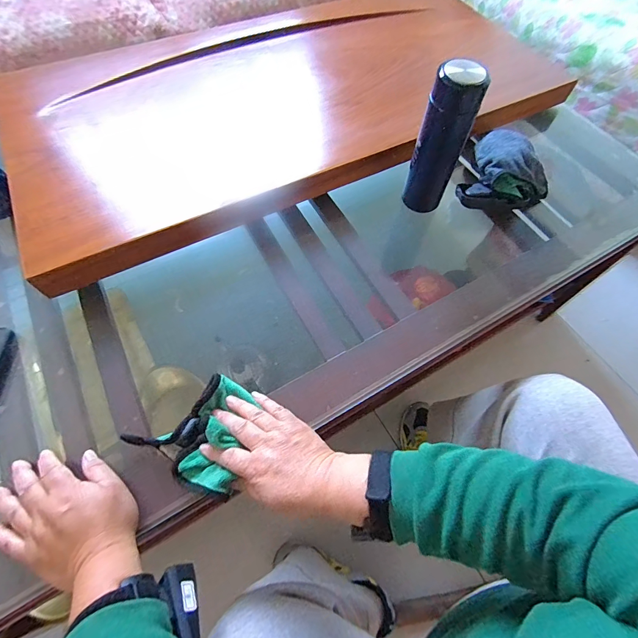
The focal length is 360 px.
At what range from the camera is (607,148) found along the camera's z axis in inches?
24.65

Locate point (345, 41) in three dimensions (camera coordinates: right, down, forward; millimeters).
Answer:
(54, -572, 695)

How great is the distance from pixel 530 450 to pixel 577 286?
51.9 centimetres

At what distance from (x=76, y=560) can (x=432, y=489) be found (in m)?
0.319

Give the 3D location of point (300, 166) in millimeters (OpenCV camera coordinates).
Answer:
(-32, -262, 598)

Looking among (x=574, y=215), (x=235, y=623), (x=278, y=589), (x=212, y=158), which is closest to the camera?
(x=235, y=623)

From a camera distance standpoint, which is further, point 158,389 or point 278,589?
point 158,389

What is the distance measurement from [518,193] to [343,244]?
0.946 ft

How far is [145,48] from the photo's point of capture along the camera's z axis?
0.626 metres

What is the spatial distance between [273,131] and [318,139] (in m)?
0.082

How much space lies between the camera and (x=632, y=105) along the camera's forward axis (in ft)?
2.637

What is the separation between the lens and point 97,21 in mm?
835

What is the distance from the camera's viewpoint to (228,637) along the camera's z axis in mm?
385

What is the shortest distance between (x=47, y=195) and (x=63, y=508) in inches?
15.13

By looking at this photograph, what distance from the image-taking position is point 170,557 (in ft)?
2.189

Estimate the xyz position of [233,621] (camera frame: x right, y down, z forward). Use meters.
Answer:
(-0.086, 0.305, 0.398)

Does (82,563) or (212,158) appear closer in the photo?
(82,563)

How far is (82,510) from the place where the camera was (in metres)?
0.355

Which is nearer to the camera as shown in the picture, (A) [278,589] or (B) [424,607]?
(A) [278,589]

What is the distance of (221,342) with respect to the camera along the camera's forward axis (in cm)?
70.7

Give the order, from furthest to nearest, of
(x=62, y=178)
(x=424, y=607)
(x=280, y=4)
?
(x=280, y=4)
(x=424, y=607)
(x=62, y=178)

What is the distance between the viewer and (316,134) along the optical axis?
2.020 feet

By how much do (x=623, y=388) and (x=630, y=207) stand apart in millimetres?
470
